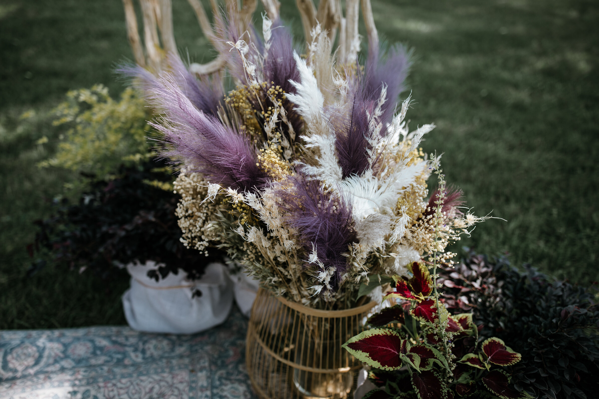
- How much distance separates the camera from the vase rim, in centimetres? Digits only.
= 89.0
- How far do you reckon the vase rim at pixel (328, 313) is from the white canvas planter bag at pixel (177, 300), in centimetres? Digits only.
= 54.3
- How far away does the white canvas planter bag at pixel (177, 300) sit from the point where this was shot, in centimetres? Digits only.
= 126.9
- how far between pixel (57, 176) and pixel (586, 266)
Report lengths in centimetres. Digits only.
= 188.3
- Guess how far pixel (274, 53) is from the lens. Report lengths in centimetres. Digits only.
= 86.9
- Please tell me the depth of pixel (252, 115) as seen from the camera. Report lengths in centimetres. Digits only.
= 88.4
- Identify whichever of pixel (57, 176) and pixel (586, 266) lies farther from the camera.
= pixel (57, 176)
